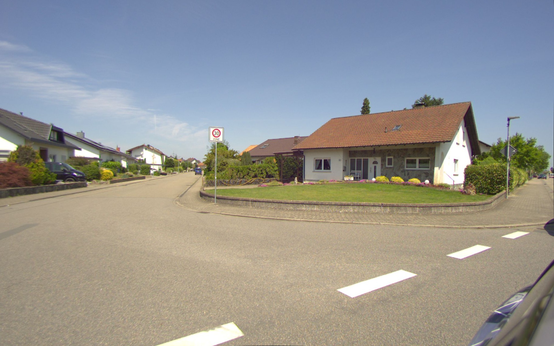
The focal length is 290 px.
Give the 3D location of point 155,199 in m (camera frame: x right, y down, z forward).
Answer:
(-6.08, 1.47, 14.73)

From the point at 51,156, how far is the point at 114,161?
20.1 metres

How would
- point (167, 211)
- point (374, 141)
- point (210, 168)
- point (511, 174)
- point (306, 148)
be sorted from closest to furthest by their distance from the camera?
point (167, 211)
point (511, 174)
point (374, 141)
point (306, 148)
point (210, 168)

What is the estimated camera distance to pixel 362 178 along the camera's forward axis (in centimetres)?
2708

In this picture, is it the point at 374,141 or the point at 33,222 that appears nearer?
the point at 33,222

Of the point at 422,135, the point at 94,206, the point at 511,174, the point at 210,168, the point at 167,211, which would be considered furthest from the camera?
the point at 210,168

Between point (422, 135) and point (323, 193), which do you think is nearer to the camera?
point (323, 193)

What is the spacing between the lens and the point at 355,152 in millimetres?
27494

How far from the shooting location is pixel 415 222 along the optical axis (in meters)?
8.47

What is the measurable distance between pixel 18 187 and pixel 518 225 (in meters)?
21.7

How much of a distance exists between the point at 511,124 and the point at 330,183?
1189 centimetres

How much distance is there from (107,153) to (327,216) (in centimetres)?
5672

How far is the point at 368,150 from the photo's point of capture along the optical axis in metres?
26.6

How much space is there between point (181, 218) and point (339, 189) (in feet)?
42.2

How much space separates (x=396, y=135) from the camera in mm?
24104

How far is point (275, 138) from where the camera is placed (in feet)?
178

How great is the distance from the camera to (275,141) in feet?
173

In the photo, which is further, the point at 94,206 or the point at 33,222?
the point at 94,206

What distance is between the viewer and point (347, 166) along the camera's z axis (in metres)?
27.6

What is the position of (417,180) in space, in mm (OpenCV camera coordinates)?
(10767, 783, 21377)

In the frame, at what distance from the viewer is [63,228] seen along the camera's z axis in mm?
7108

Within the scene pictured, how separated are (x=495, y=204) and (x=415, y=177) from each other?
9385 millimetres

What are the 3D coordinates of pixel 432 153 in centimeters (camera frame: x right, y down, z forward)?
(1275, -128, 2295)
